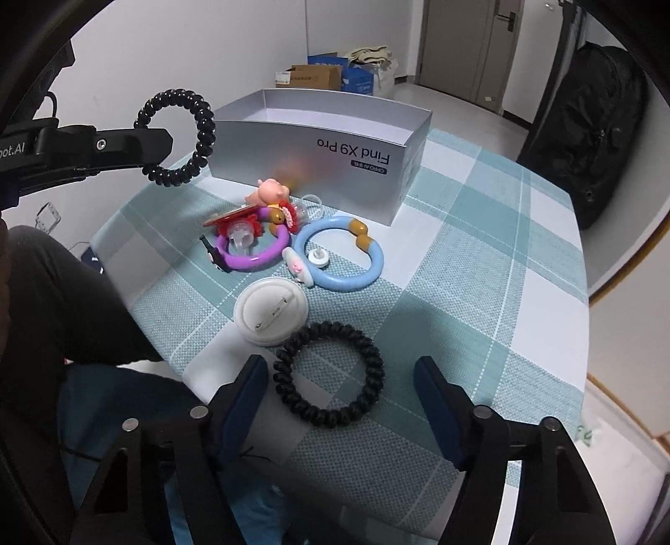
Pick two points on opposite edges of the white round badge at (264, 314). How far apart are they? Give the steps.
Actual size ≈ 4.2 cm
Edge pixels: (240, 332), (301, 287)
Size in the image = √((301 - 240)² + (332 - 287)²) = 76 px
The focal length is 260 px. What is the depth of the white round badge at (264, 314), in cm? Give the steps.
Distance from the camera = focal length × actual size / size in the image = 260 × 4.2 / 76 = 14.4 cm
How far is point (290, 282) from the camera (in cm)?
14.7
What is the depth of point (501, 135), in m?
1.293
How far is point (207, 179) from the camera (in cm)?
21.3
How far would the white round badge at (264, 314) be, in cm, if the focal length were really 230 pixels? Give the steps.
Distance from the camera = focal length × actual size / size in the image = 230 × 4.2 / 76 = 12.7 cm
